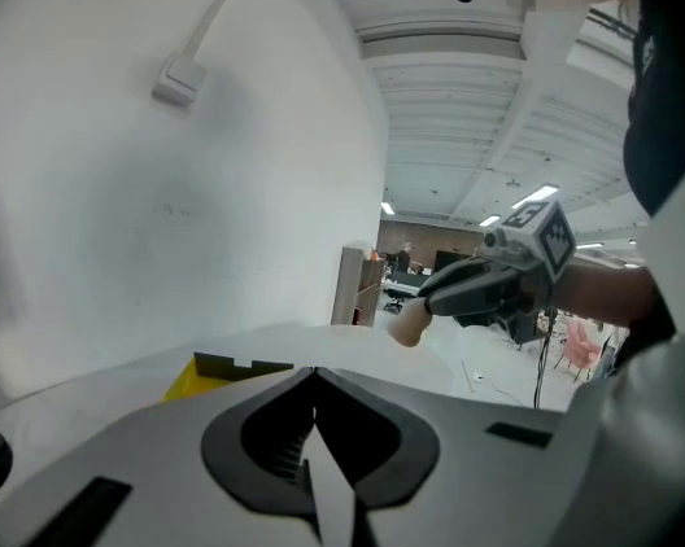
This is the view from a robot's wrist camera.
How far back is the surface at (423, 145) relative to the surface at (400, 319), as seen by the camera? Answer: About 2.21m
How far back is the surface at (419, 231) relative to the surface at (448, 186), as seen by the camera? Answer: About 1.98m
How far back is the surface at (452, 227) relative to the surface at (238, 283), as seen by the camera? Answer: About 4.84m
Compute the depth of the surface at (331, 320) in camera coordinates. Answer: About 1.27m
